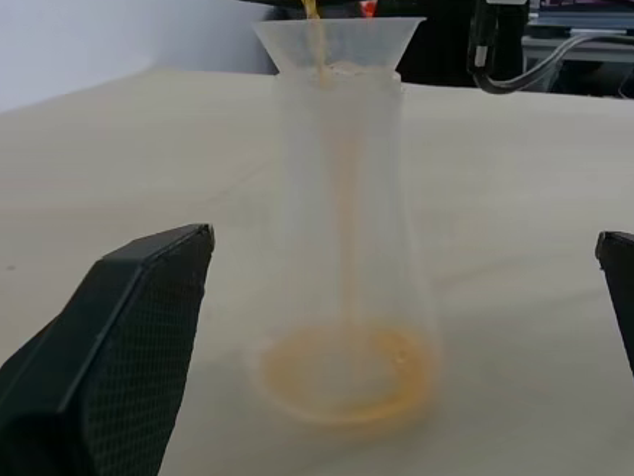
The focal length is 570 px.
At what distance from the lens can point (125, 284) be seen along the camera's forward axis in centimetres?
7.3

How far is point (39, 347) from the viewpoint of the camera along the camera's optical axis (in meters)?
0.065

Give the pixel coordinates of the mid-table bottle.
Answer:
(342, 266)

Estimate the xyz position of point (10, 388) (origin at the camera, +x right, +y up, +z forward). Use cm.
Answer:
(-3.1, -1.5, 6.2)

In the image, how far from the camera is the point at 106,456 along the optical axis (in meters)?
0.066

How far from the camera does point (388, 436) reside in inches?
9.12

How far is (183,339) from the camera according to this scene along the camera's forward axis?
0.291 ft

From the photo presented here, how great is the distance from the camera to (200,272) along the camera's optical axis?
9.9 centimetres

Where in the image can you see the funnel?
(336, 44)

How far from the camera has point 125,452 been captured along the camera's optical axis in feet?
0.227

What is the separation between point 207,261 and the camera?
0.343 feet
